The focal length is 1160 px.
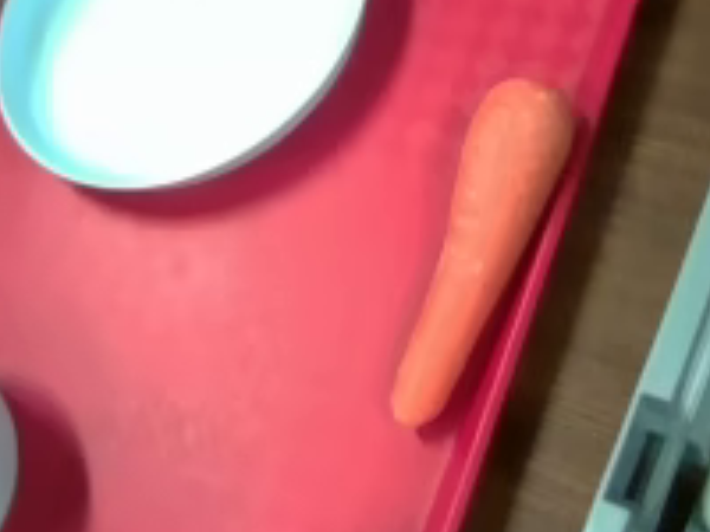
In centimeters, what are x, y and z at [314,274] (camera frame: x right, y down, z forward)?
(-1.6, 0.3, 45.2)

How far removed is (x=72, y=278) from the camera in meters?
0.489

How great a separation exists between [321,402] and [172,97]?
0.159m

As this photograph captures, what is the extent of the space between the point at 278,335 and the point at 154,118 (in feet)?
0.400

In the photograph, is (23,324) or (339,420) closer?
(339,420)

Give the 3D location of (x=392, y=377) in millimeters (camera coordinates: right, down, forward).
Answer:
(13, 40, 425)

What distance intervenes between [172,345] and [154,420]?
3.0cm

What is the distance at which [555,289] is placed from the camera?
1.373 feet

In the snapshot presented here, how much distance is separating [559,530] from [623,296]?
8.4 centimetres

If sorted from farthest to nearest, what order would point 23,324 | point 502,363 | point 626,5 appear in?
point 23,324 > point 626,5 > point 502,363

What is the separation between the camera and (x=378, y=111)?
0.470 meters

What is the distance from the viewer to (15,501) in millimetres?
457

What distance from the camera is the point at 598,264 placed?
0.417 metres

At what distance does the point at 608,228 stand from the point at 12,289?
0.253m

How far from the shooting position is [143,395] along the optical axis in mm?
456

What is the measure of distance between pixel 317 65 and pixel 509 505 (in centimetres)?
19.8

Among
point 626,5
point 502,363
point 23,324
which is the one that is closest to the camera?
point 502,363

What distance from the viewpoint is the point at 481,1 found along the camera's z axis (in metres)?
0.473

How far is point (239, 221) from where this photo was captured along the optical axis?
47.2cm

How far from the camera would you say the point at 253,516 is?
0.423m

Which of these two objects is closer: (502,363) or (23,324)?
(502,363)

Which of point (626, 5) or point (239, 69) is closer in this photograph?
point (626, 5)

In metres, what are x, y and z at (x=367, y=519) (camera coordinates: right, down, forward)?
(0.004, 0.088, 0.408)
